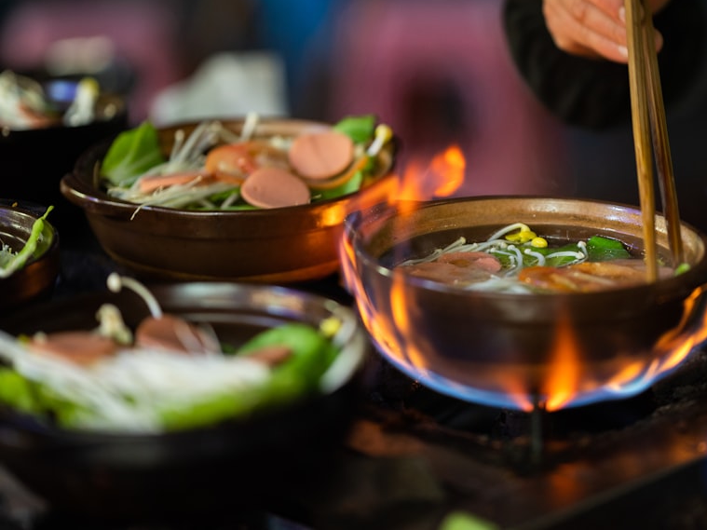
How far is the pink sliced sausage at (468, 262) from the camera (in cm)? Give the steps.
Endpoints: (439, 256), (501, 267)
True size ~ 3.0 cm
Apparent size = sqrt((501 - 439)**2 + (267 - 256)**2) = 63 px
Focal length ~ 2440 px
Depth = focal length * true size / apparent size = 2440 * 3.0 / 63 = 116.2 cm
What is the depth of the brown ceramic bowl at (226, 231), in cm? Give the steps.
Endpoints: (63, 196), (357, 196)
True size ~ 14.9 cm
Apparent size = 357 - 63 = 294 px
Depth = focal length * true size / apparent size = 2440 * 14.9 / 294 = 123.7 cm
